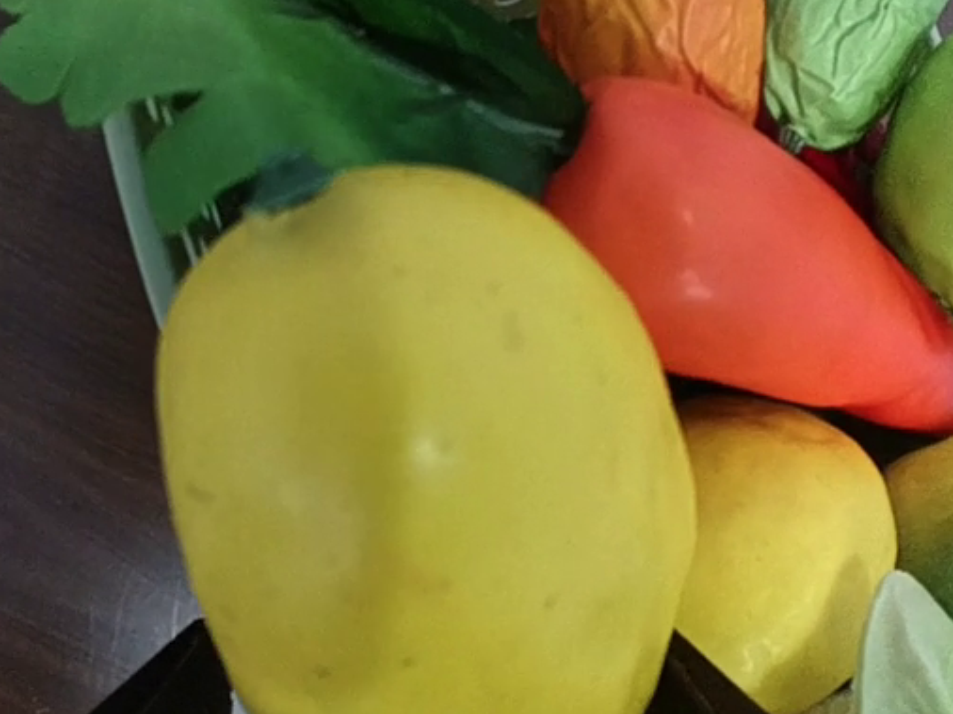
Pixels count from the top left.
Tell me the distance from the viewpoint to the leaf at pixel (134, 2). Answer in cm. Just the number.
5.9

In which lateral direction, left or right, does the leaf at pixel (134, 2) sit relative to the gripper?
left

